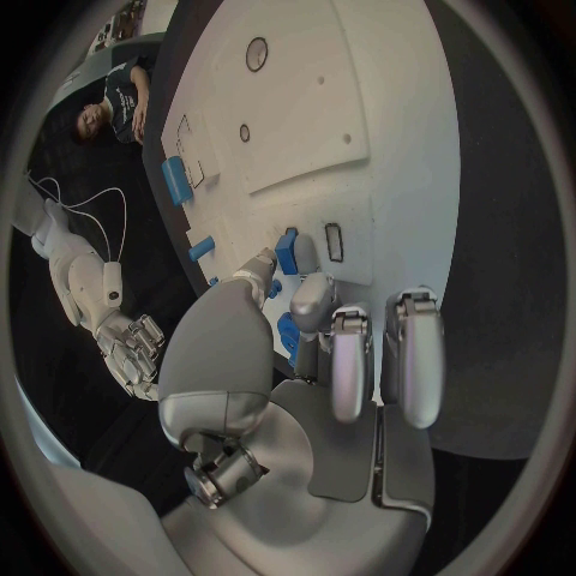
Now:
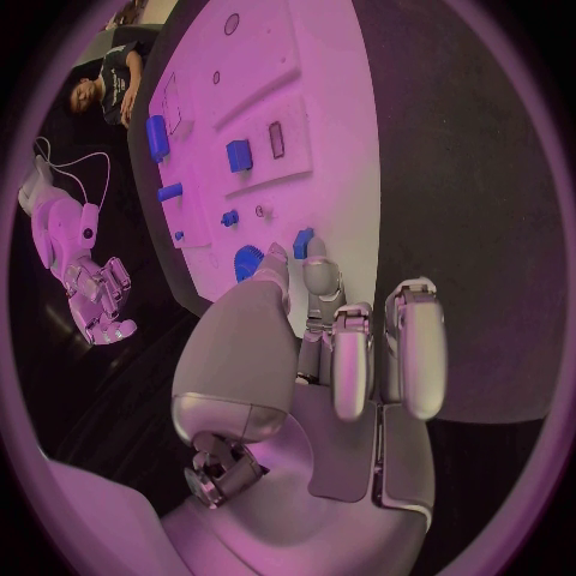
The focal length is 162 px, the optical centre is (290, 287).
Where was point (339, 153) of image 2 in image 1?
[404, 273]
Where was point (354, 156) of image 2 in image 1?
[419, 281]
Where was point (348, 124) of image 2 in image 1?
[420, 246]
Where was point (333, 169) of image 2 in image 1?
[394, 287]
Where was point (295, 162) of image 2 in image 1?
[355, 273]
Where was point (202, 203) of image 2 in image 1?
[238, 261]
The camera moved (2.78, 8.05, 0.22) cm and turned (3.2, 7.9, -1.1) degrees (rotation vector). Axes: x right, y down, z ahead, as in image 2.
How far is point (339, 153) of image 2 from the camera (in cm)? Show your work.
Match in image 1: (404, 273)
Lens distortion: too large to triangulate
Depth by eye ≈ 10.3 cm
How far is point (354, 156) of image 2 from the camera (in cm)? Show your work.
Match in image 1: (419, 281)
Lens distortion: too large to triangulate
Depth by eye ≈ 9.9 cm
